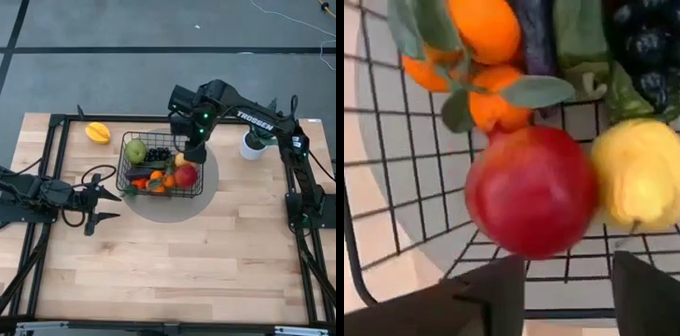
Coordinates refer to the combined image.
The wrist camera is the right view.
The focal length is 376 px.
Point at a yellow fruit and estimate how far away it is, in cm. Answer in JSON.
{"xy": [643, 174], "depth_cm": 19.6}
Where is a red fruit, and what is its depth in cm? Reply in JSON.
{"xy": [529, 188], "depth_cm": 19.8}
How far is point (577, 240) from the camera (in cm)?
21.5
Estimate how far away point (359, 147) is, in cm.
31.7
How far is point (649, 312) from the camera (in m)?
0.076
